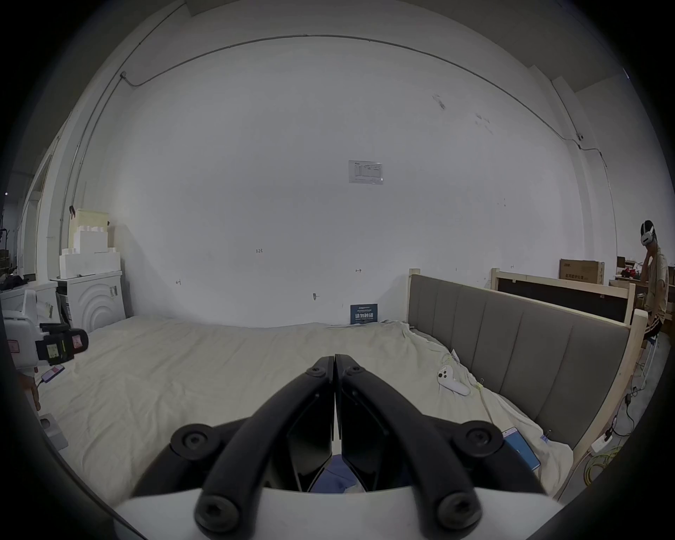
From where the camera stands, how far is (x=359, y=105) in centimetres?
112.8

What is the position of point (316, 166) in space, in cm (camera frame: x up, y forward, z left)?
(65.5, 114.1, 13.5)

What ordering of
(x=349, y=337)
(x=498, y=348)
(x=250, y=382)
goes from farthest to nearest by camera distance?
(x=349, y=337)
(x=250, y=382)
(x=498, y=348)

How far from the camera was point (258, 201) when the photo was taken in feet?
3.672

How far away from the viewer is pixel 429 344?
0.759 metres

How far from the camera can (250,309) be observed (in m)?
1.159

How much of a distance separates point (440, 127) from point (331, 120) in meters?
0.885

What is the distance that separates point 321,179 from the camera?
1.151 meters

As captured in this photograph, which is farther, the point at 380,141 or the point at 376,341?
the point at 380,141

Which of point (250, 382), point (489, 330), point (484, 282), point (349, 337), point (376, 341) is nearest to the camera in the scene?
point (489, 330)

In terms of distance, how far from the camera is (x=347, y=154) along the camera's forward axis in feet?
3.787

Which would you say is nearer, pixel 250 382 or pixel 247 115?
pixel 250 382

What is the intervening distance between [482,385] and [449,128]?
177.0 cm

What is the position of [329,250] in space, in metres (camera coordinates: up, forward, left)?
(0.120, 1.191, 0.053)

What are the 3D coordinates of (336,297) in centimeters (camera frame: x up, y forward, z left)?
(-16.8, 121.5, 1.1)

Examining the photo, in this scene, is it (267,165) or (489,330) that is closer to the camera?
(489,330)

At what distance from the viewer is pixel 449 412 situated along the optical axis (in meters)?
0.392

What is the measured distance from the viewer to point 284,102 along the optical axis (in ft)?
3.496

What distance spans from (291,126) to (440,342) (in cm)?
152.2

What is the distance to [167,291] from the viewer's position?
1087 mm

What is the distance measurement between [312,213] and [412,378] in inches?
39.44

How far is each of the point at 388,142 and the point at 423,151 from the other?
0.276 metres

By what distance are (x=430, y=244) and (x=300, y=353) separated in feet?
3.467
